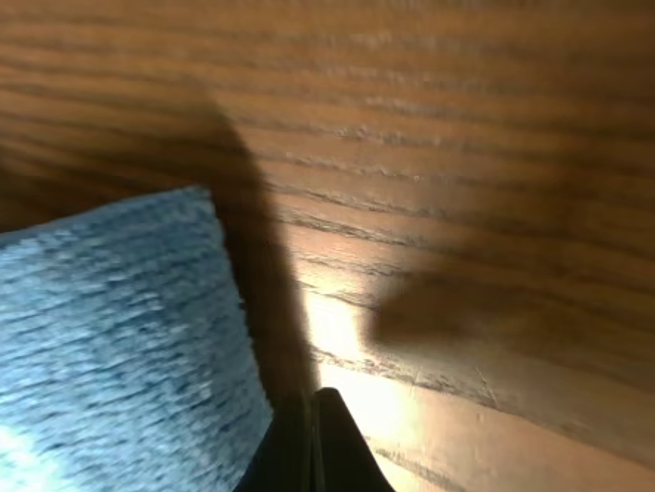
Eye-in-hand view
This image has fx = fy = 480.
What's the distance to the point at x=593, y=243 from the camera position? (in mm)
85 millimetres.
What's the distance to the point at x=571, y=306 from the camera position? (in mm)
90 millimetres.
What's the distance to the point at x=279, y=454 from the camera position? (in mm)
66 millimetres.
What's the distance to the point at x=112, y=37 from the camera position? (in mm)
111 millimetres.
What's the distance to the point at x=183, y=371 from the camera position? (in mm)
102 millimetres.
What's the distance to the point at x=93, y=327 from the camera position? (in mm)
95 millimetres.
